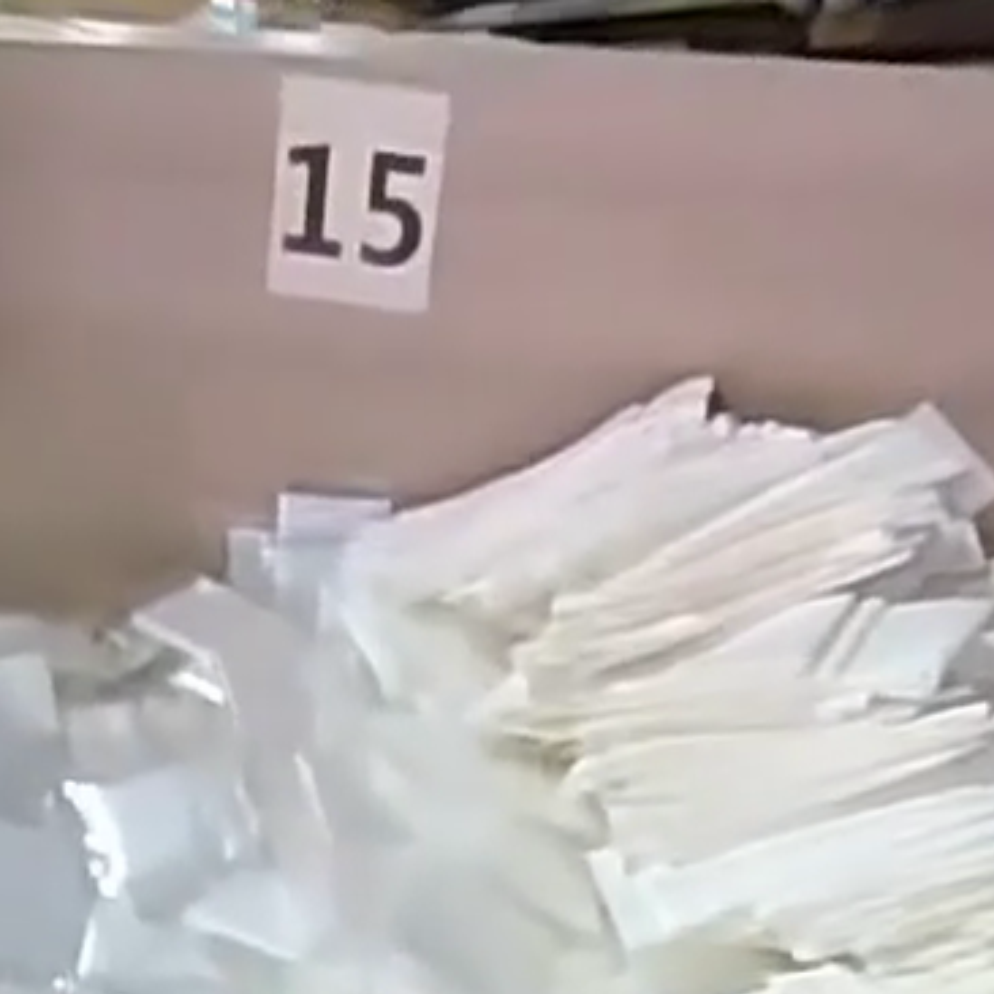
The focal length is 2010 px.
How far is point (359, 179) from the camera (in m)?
0.605
